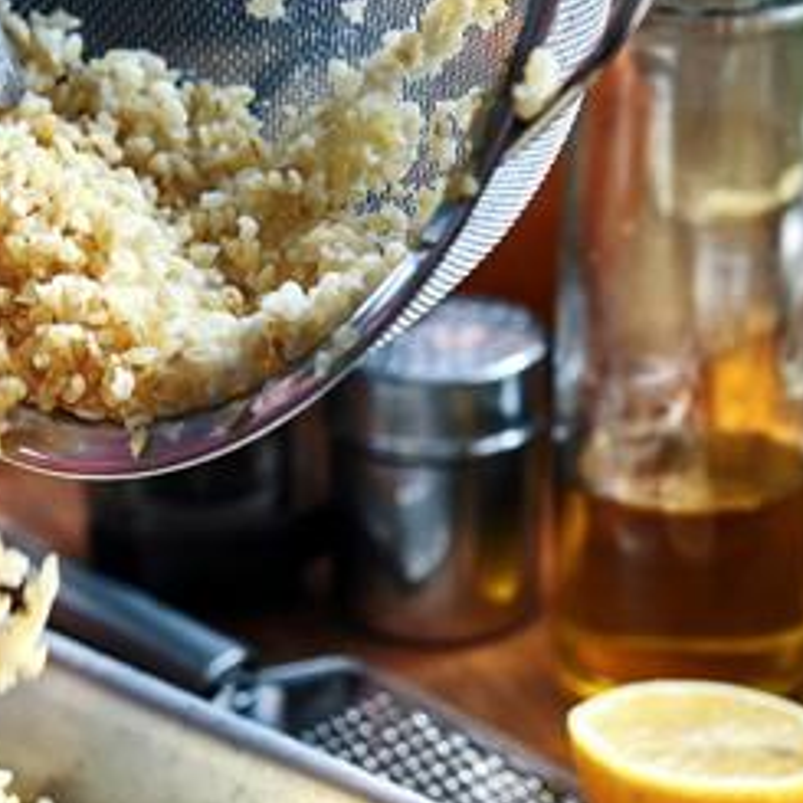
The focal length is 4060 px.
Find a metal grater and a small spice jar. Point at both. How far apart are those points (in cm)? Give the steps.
Metal grater: pixel (342, 719), depth ≈ 102.6 cm
Small spice jar: pixel (444, 476), depth ≈ 106.7 cm
Difference in the image plane ≈ 6.9 cm
Depth difference = 106.7 - 102.6 = 4.1 cm
Distance = √(difference in the image plane² + depth difference²) = √(6.9² + 4.1²) = 8.0 cm
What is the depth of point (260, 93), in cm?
91.9
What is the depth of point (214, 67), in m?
0.925
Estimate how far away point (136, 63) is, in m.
0.911
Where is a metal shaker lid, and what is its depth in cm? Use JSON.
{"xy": [450, 385], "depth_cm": 105.4}
